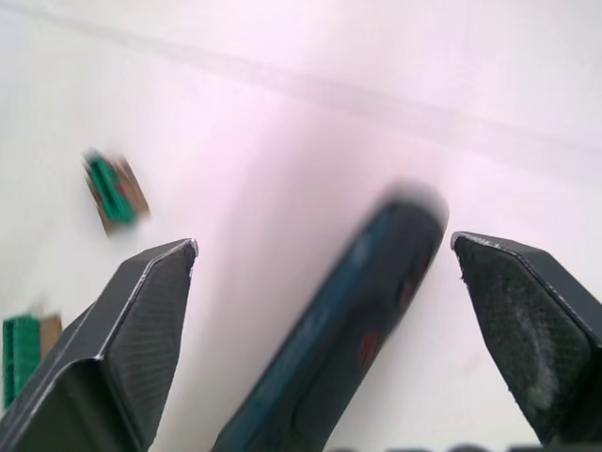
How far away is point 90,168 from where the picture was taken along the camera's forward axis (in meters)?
0.195

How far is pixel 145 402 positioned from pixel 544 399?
0.240 feet

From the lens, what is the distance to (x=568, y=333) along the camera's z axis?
0.199 ft

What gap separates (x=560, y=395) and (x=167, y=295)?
0.251 feet

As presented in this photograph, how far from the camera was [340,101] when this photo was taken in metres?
0.218

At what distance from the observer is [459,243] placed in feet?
0.327

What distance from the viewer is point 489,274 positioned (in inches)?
3.34

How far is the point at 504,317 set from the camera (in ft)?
0.258

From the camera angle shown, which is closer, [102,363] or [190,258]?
[102,363]

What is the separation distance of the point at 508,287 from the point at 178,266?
7.4 cm

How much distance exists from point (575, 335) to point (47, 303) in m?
0.227

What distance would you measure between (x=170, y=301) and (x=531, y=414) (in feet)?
0.251

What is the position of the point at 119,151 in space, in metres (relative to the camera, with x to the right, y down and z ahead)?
(-0.109, -0.042, 0.221)

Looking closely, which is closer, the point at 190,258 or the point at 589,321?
the point at 589,321

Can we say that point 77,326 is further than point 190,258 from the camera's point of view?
No

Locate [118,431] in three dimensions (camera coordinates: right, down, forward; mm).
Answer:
(-31, 36, 63)

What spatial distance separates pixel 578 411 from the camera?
0.198 ft

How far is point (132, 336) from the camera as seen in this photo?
2.53 inches

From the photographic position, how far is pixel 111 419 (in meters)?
0.061

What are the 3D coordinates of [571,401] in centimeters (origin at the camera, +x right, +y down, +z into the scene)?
(4.5, 3.0, 6.1)

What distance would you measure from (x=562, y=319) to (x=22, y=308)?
0.780 ft
